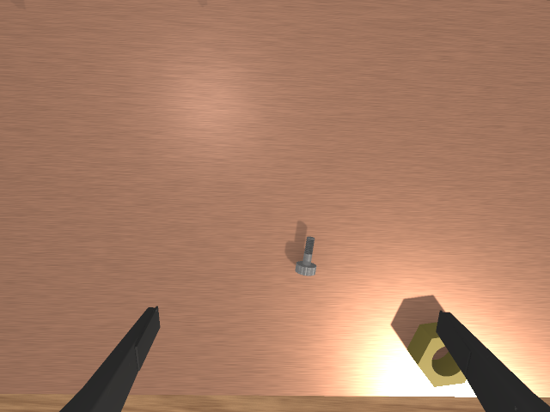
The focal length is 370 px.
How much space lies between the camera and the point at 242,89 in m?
0.24

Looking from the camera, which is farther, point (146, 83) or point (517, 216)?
point (517, 216)

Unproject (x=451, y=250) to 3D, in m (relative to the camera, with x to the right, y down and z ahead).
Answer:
(0.129, 0.032, 0.267)

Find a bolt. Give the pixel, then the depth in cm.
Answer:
(307,263), 25.4 cm

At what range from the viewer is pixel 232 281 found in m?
0.27

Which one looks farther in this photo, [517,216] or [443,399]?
[443,399]

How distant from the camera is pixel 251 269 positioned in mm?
264

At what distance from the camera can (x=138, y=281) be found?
26.2 cm

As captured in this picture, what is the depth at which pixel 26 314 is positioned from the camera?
26.4 centimetres

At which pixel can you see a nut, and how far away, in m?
(424, 354), 0.259 m

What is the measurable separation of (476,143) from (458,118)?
0.074 ft

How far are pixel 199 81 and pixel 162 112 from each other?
0.105 feet

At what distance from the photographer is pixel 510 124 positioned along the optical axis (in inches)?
9.95

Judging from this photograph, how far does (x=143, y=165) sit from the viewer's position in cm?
24.8

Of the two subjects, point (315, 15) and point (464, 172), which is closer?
point (315, 15)

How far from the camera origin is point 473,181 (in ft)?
0.85

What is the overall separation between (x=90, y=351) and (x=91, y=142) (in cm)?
15.3

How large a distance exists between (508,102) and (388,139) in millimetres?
86

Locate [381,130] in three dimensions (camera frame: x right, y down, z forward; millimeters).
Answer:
(73, -52, 250)
